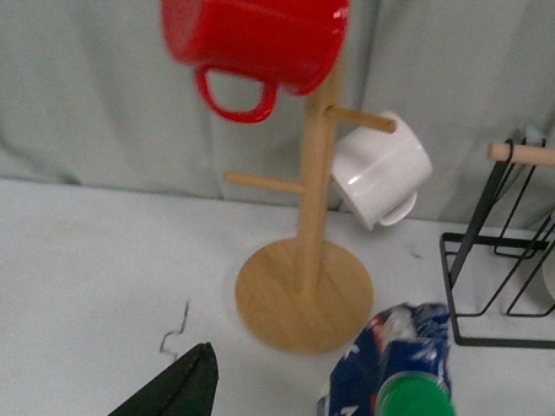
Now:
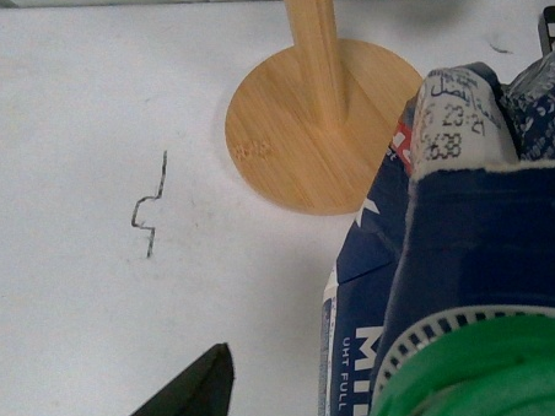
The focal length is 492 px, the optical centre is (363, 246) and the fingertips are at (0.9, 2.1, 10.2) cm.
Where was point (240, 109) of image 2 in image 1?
[245, 278]
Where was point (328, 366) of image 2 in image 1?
out of view
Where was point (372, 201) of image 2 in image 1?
[357, 346]
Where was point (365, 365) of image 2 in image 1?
out of view
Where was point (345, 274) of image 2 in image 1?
[336, 381]
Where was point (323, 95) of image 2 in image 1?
[307, 278]
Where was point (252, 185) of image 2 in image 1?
[251, 329]
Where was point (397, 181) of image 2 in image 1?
[367, 340]
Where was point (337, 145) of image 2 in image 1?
[309, 308]
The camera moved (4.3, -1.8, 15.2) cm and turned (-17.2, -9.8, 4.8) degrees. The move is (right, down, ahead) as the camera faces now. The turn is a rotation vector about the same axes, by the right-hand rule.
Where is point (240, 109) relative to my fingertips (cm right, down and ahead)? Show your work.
In image 1: (245, 278)
Lens distortion: small
With the camera's turn undone = (245, 278) rotated by (17.2, 9.8, -4.8) degrees = (327, 135)
Disparity in x = 327 - 240 = 87 px
Pixels from centre = 327 - 363 = -36 px
Depth = (focal length * move right - pixels from centre * move ahead) / disparity = (492 * 4.3 - (-36) * 15.2) / 87 = (2115.6 - (-547.2)) / 87 = 2662.8 / 87 = 30.6 cm
Right of the camera = (x - centre x) * depth / focal length = (240 - 363) * 30.6 / 492 = -7.7 cm
Down from the camera = (y - centre y) * depth / focal length = (109 - 246) * 30.6 / 492 = -8.5 cm
From the fingertips = (right, down, depth) - fingertips = (-7.7, -8.5, 30.6) - (0.9, 2.1, 10.2) = (-8.6, -10.6, 20.4) cm
Between the fingers? no
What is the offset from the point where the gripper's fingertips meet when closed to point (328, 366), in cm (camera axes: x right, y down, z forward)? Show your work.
In image 1: out of view, so can't triangulate
Depth by eye ≈ 14.4 cm
Right of the camera = (x - centre x) * depth / focal length = (328 - 363) * 14.4 / 492 = -1.0 cm
Down from the camera = (y - centre y) * depth / focal length = (366 - 246) * 14.4 / 492 = 3.5 cm
From the fingertips = (right, down, depth) - fingertips = (-1.0, 3.5, 14.4) - (0.9, 2.1, 10.2) = (-1.9, 1.4, 4.2) cm
Between the fingers? no
